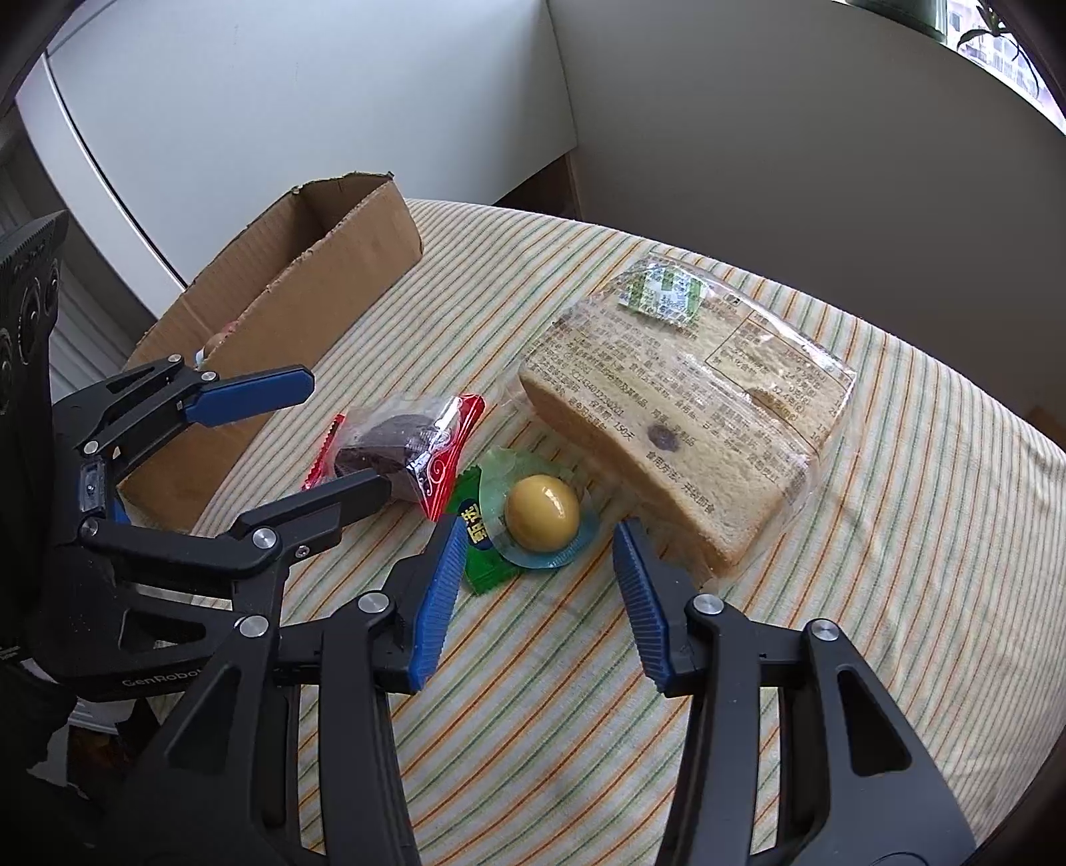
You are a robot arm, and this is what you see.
Between the bread pack @ x=683, y=386 and the yellow-ball snack @ x=541, y=512, the bigger one in real life is the bread pack.
the on-screen vertical direction for getting the yellow-ball snack @ x=541, y=512 to the cardboard box @ x=294, y=281 is up
With respect to the bread pack @ x=683, y=386, the cardboard box @ x=294, y=281 is positioned to the left in the frame.
Which way the cardboard box @ x=294, y=281 moves to reach the striped cloth @ x=538, y=747, left or right in the image: right.
To place the yellow-ball snack @ x=541, y=512 at the cardboard box @ x=294, y=281, the robot would have to move it horizontally to the left in the image.
